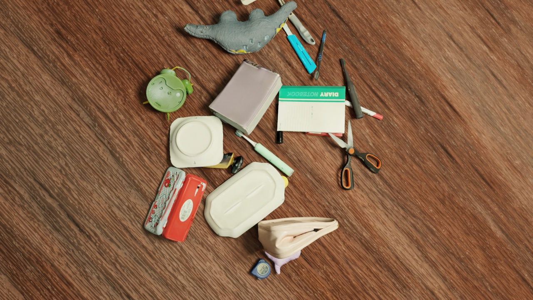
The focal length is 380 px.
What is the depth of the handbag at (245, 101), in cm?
117.6
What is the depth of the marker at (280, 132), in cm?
122.4
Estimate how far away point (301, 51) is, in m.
1.248
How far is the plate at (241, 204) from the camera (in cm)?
115.6
